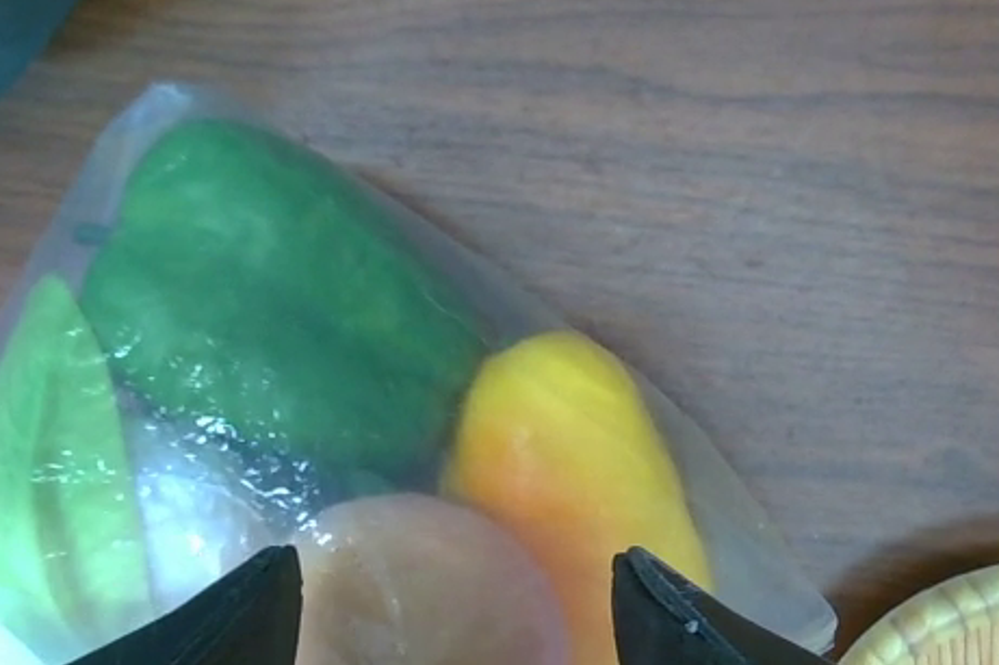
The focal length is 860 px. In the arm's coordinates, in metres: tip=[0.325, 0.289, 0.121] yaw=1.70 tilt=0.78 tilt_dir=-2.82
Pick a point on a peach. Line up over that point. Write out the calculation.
Peach: at (412, 655)
Going straight down, the gripper lands at: (488, 519)
Offset right in the image ≈ -0.012 m
Offset up in the image ≈ -0.025 m
Image right, in the arm's axes = (cos(yaw), sin(yaw)) = (cos(1.70), sin(1.70)) = (-0.129, 0.992)
Image up, in the arm's axes = (-sin(yaw), cos(yaw)) = (-0.992, -0.129)
Move = offset right × image right + offset up × image up = -0.012 × (-0.129, 0.992) + (-0.025) × (-0.992, -0.129) = (0.026, -0.009) m
Goal = tip + move = (0.325, 0.289) + (0.026, -0.009) = (0.351, 0.280) m
Distance to move = √(0.026² + (-0.009)²) = 0.028 m
Lined up to begin with (within 0.02 m)? 0.028 ≥ 0.02, so no
